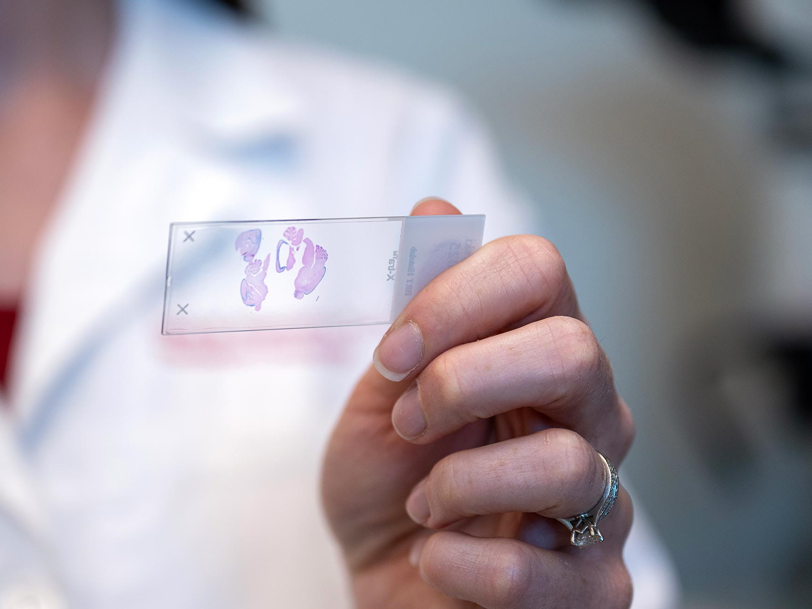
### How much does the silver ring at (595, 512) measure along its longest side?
~2.0 centimetres

